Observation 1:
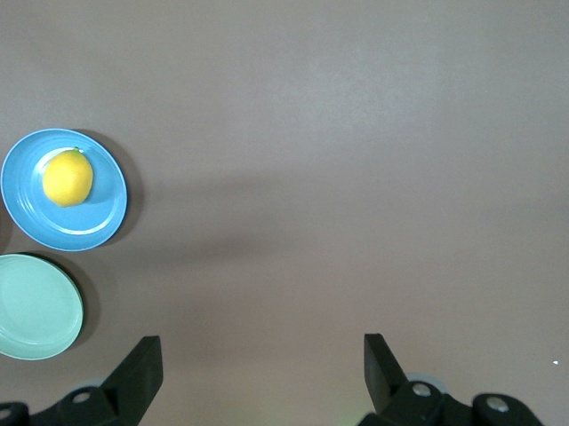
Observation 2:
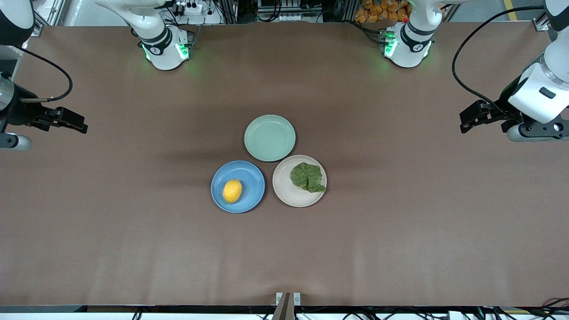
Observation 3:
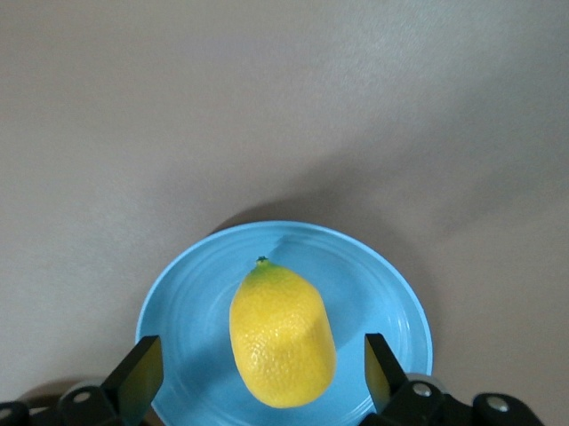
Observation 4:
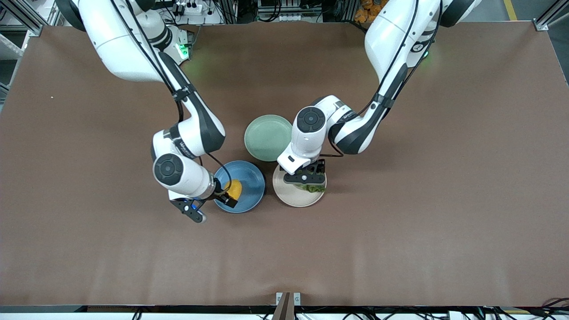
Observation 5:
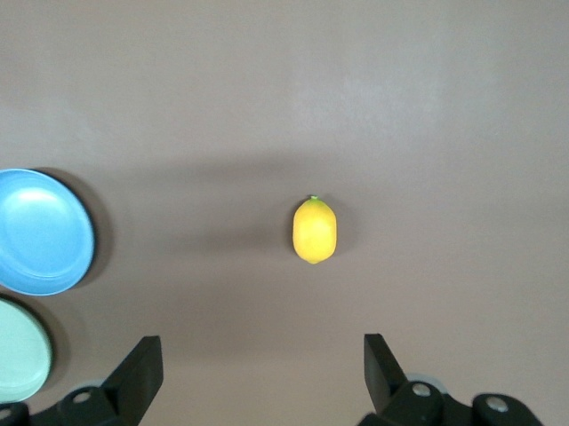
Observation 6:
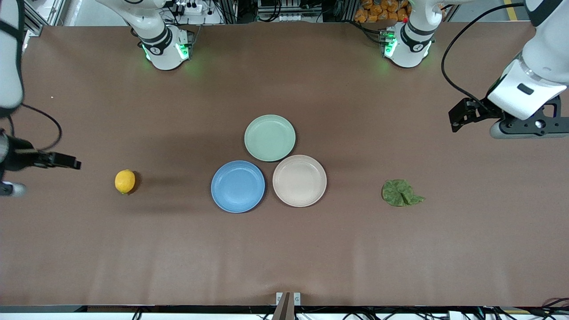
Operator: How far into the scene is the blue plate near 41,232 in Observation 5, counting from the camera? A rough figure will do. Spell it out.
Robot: twenty-one inches
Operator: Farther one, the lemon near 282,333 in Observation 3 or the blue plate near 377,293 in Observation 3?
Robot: the blue plate
